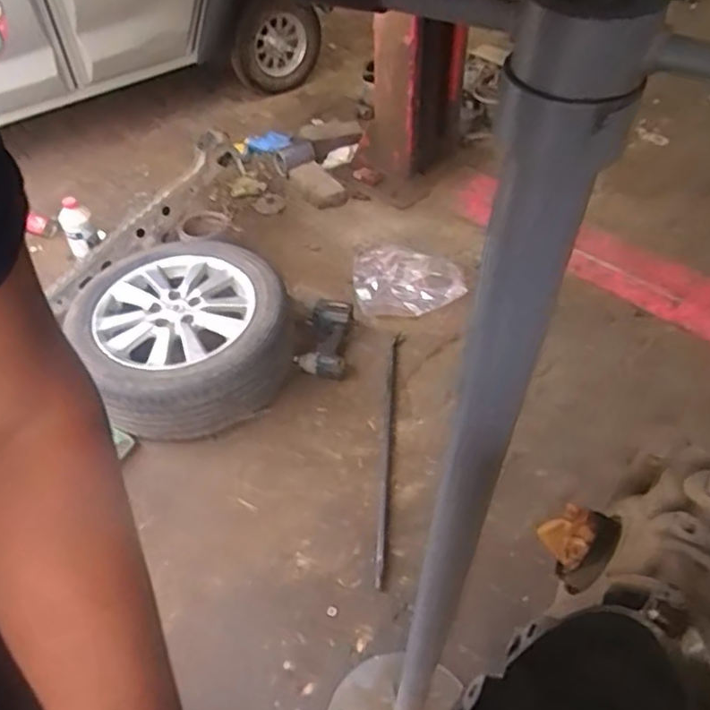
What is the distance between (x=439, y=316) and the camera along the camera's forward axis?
188.8 centimetres

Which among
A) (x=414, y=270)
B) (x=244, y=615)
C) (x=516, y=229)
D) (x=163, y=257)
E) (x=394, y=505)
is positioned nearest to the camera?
(x=516, y=229)

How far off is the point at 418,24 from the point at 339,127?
749 mm

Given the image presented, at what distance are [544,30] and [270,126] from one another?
263.7 cm

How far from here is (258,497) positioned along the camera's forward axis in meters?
1.517

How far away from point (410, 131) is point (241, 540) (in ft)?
4.740

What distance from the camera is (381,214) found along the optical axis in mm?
2187

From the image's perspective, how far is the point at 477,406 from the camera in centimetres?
160.1

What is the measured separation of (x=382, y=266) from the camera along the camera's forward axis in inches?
79.46

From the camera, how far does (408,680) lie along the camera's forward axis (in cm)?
120.4

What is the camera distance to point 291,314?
186.7 cm

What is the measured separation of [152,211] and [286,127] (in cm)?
89.6

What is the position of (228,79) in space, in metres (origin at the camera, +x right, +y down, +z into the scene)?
(-0.517, -1.125, 2.541)

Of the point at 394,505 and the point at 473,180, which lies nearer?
the point at 394,505

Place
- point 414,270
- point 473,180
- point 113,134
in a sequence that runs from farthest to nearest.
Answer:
point 113,134
point 473,180
point 414,270

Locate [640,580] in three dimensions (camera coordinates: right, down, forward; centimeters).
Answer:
(13.9, 11.0, 32.0)

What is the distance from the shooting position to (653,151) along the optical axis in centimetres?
237.8

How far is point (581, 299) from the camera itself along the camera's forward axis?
1907 millimetres

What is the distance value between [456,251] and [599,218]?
60.1 cm

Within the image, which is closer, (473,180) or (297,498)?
(297,498)

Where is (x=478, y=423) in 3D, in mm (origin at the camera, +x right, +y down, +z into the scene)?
(300, 166, 1570)

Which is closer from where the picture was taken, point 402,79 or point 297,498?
point 297,498

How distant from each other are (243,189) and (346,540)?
4.498 feet
